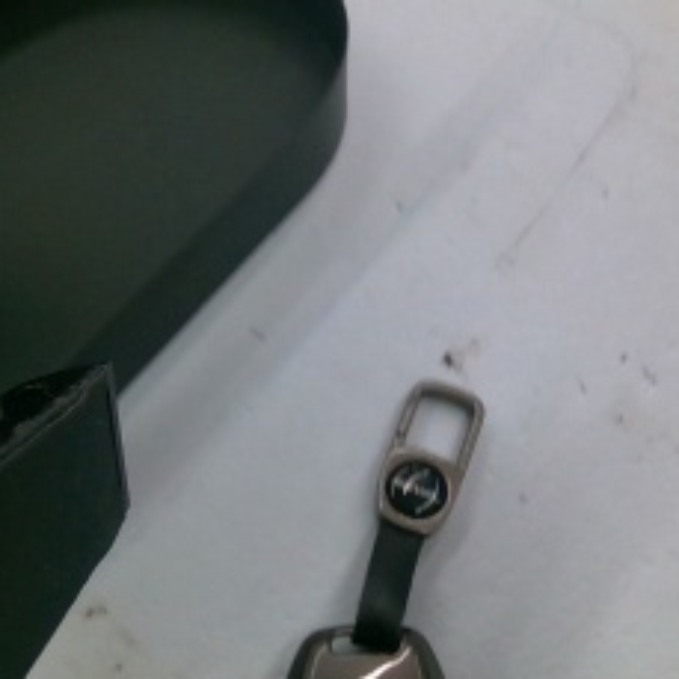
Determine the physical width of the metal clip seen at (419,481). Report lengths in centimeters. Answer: 1.9 centimeters
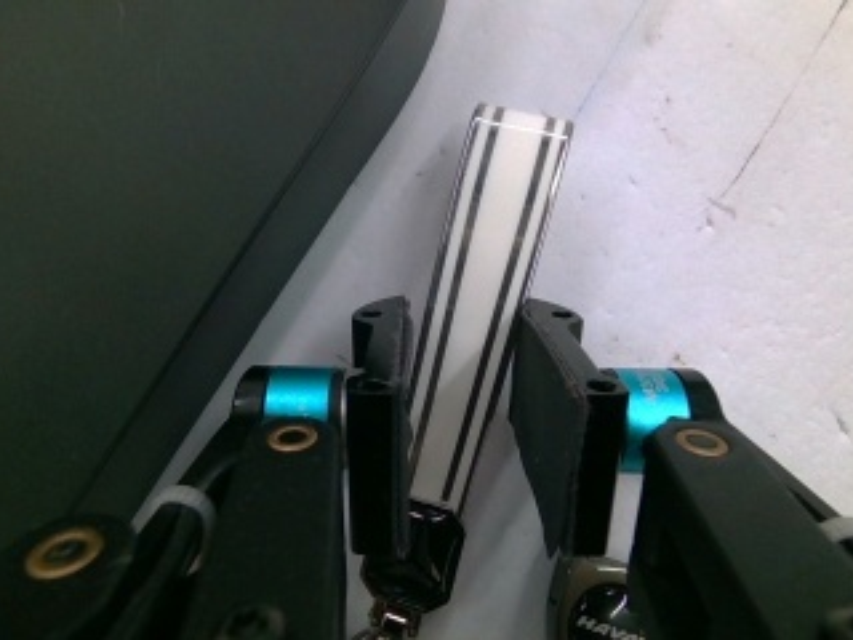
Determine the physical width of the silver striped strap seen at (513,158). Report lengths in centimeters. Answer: 1.5 centimeters
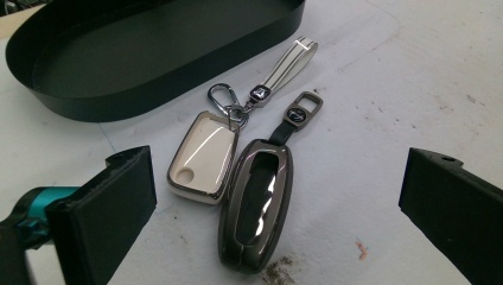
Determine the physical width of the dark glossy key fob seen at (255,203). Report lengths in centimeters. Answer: 3.8 centimeters
